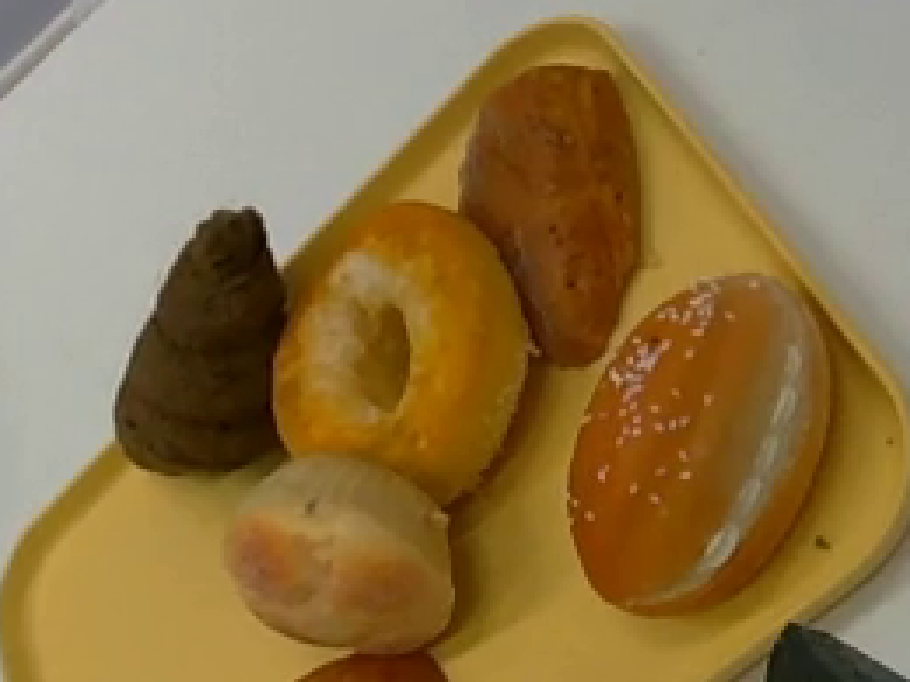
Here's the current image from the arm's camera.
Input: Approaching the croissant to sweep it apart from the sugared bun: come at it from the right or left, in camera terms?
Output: Right
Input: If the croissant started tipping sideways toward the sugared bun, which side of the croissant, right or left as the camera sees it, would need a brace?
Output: Right
